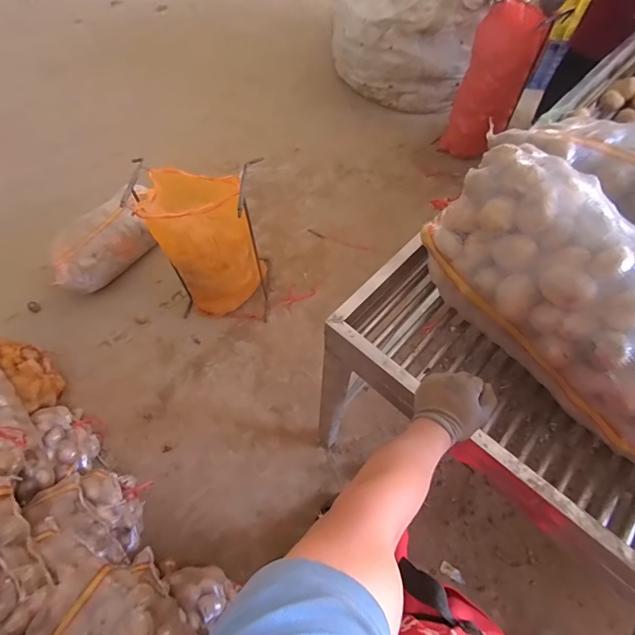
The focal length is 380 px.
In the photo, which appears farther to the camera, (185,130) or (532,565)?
(185,130)

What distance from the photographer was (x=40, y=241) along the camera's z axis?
7.448 ft

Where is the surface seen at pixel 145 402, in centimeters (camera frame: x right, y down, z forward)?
(-71.1, 35.2, 158.2)

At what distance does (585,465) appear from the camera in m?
0.643

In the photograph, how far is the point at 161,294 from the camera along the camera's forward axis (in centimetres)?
179.7

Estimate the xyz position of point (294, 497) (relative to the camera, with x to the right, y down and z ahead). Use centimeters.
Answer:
(-8.6, 66.5, 142.2)

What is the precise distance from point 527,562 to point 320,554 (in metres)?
1.406

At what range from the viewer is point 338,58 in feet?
7.793

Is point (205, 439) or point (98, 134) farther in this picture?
point (98, 134)

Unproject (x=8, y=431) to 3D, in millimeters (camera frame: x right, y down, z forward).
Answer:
(-903, 333, 1123)

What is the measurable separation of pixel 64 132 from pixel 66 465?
198.4cm

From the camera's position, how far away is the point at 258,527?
4.513ft

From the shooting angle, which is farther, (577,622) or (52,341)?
(52,341)

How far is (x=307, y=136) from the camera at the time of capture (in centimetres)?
239.4

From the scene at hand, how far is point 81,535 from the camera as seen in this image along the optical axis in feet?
3.503

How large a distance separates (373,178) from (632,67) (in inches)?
43.17

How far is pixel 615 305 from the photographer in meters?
0.533

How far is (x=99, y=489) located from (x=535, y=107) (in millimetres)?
2849

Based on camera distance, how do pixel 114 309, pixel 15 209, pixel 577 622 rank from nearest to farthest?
pixel 577 622 → pixel 114 309 → pixel 15 209

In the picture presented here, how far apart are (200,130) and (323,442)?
217.2cm

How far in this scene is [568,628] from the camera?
49.13 inches

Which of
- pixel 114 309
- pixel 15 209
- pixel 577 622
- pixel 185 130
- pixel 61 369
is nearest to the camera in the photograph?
pixel 577 622

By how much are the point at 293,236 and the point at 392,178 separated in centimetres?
62.5
